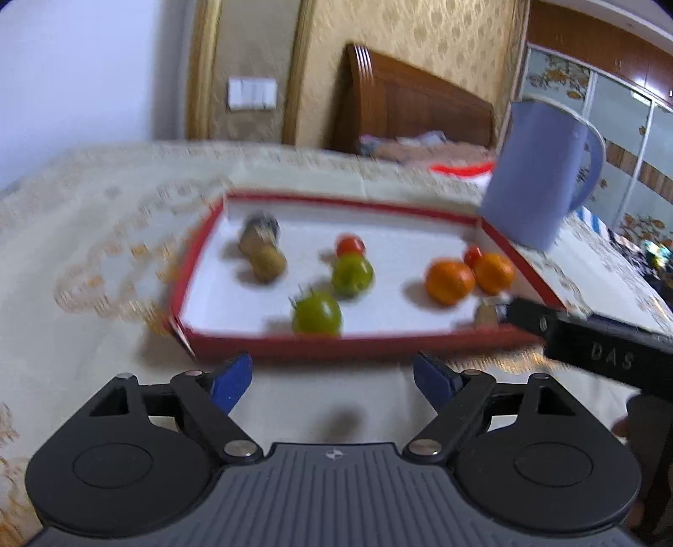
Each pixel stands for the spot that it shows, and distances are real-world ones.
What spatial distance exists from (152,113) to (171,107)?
0.065 metres

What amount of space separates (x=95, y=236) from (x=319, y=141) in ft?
3.573

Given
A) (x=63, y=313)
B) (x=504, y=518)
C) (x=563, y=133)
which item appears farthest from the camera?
(x=563, y=133)

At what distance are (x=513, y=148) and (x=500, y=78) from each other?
265.0 centimetres

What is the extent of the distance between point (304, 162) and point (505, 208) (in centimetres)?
35.7

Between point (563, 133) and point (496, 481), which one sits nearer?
point (496, 481)

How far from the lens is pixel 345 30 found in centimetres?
97.4

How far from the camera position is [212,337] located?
0.159 metres

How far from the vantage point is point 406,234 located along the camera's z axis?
36.4 cm

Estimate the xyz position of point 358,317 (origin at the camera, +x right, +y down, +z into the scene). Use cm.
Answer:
(1.9, 2.9, 24.2)

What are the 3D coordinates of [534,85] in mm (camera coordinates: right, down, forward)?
(2291, -2217, 2528)

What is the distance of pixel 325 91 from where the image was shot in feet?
3.566

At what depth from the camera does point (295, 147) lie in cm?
113.2

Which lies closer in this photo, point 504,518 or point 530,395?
point 504,518

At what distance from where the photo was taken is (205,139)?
2.706ft

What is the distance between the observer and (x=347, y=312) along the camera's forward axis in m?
0.244

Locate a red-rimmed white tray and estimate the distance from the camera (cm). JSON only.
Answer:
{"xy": [345, 347], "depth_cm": 18.3}

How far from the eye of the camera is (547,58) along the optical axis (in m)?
2.249
